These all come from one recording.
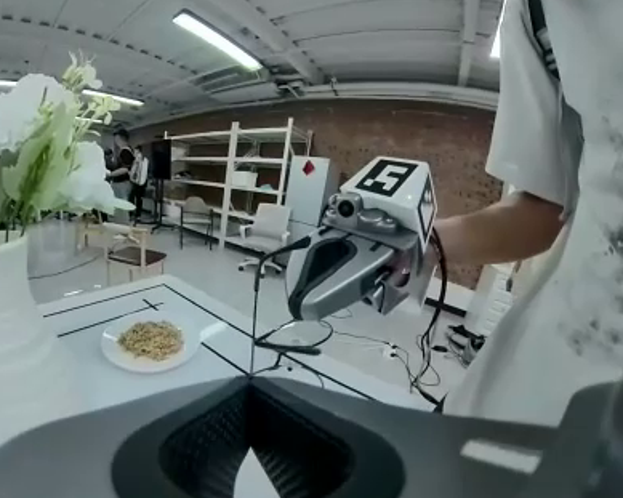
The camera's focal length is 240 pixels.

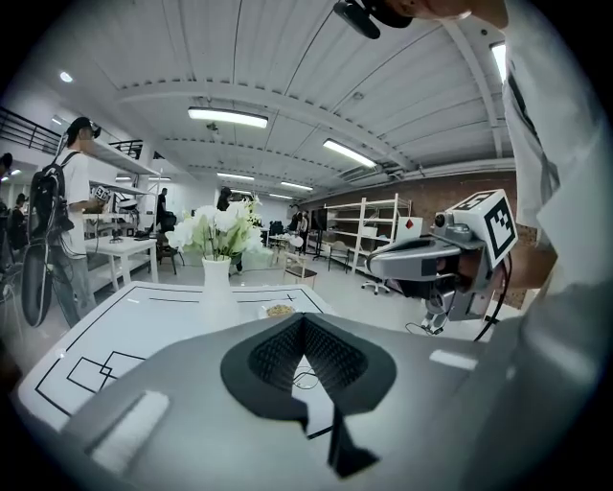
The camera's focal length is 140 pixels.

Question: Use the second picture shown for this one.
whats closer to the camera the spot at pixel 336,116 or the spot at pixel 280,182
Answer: Between the spot at pixel 280,182 and the spot at pixel 336,116, the nearer to the camera turns out to be the spot at pixel 336,116.

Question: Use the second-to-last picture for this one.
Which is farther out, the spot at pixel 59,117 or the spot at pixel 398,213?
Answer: Of the spot at pixel 59,117 and the spot at pixel 398,213, the one farther from the camera is the spot at pixel 398,213.

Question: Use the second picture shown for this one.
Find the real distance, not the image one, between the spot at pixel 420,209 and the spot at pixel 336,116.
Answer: distance from the spot at pixel 420,209 to the spot at pixel 336,116 is roughly 2.71 m

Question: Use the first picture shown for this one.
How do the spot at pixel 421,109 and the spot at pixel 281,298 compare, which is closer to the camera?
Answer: Weighing the spot at pixel 421,109 against the spot at pixel 281,298 for camera distance, the nearer is the spot at pixel 281,298.

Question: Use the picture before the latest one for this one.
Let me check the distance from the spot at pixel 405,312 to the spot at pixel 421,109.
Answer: Straight-line distance, the spot at pixel 405,312 to the spot at pixel 421,109: 2.62 m.

